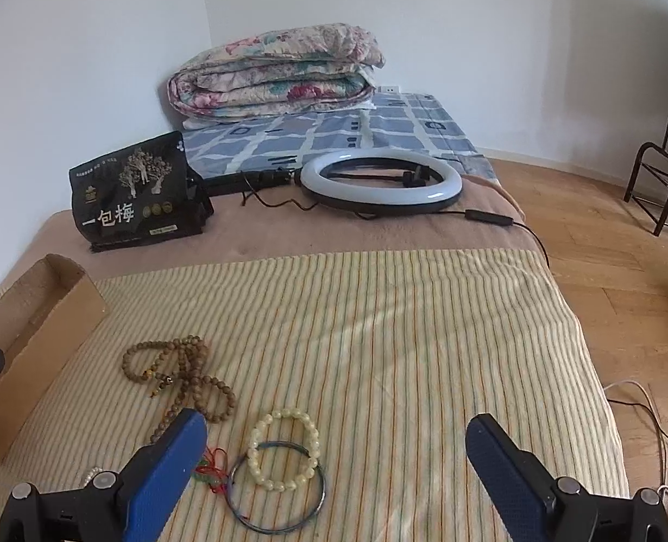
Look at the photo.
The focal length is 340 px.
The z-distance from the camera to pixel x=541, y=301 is 0.298 m.
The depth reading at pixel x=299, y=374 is 0.258 m.
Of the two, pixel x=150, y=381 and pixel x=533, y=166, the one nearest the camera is pixel x=150, y=381.
